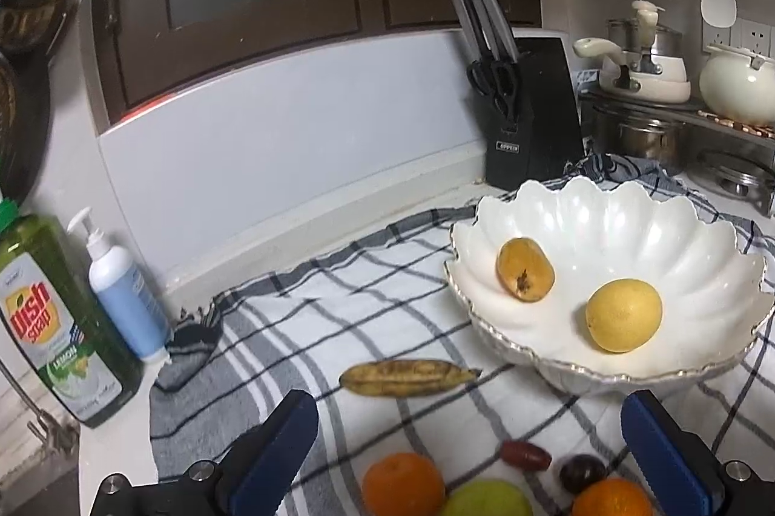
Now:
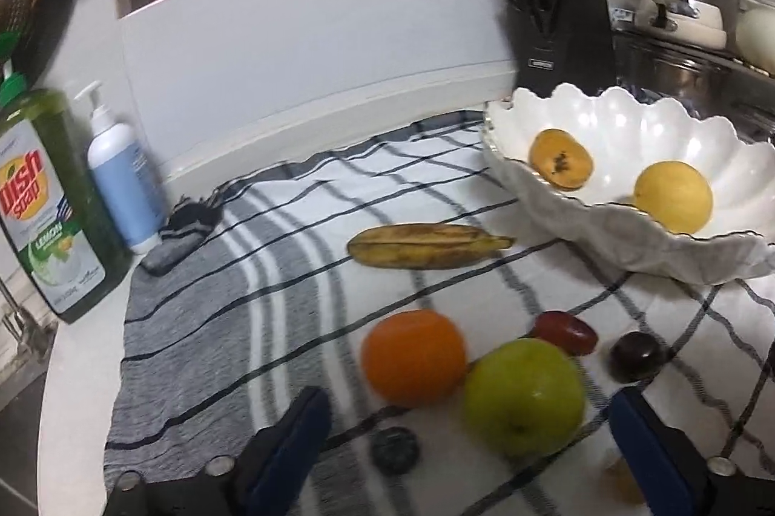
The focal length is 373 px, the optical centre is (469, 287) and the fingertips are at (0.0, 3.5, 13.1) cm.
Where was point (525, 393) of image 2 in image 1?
out of view
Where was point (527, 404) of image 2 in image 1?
out of view
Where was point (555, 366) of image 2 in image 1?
[507, 500]
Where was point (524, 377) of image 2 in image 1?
[483, 511]
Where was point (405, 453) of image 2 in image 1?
out of view
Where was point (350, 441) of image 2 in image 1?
out of view
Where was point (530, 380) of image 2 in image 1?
[488, 514]
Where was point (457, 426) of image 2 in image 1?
out of view
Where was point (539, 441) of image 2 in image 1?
out of view
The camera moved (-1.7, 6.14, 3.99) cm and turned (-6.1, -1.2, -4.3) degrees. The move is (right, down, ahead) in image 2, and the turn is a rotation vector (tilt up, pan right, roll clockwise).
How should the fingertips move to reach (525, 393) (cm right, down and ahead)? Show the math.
Same point in image 1: out of view, so can't triangulate
Depth: about 12.5 cm
Right of the camera: about 2.0 cm
Down from the camera: about 3.7 cm
From the fingertips = (right, down, depth) - fingertips = (2.0, 3.7, 12.5) - (0.0, 3.5, 13.1) = (2.0, 0.2, -0.6) cm
Would the fingertips close on that exact spot? yes
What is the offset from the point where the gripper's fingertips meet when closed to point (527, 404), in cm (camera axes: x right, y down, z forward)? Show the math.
Same point in image 1: out of view, so can't triangulate
Depth: about 12.4 cm
Right of the camera: about 2.0 cm
Down from the camera: about 4.1 cm
From the fingertips = (right, down, depth) - fingertips = (2.0, 4.1, 12.4) - (0.0, 3.5, 13.1) = (2.0, 0.6, -0.7) cm
Would the fingertips close on that exact spot? maybe
